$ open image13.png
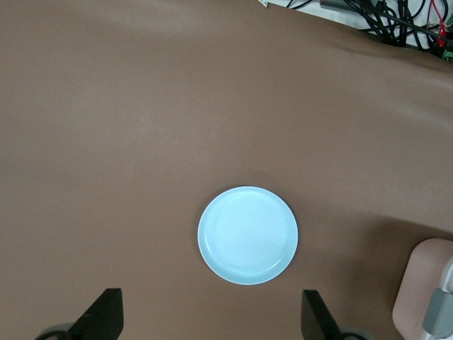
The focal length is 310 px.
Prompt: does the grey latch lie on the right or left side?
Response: Right

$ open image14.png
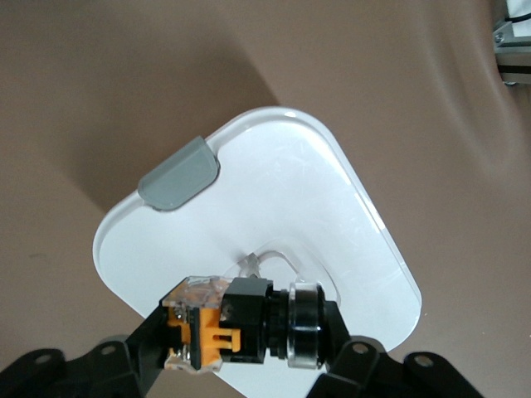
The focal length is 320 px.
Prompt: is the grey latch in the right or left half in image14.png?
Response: Left

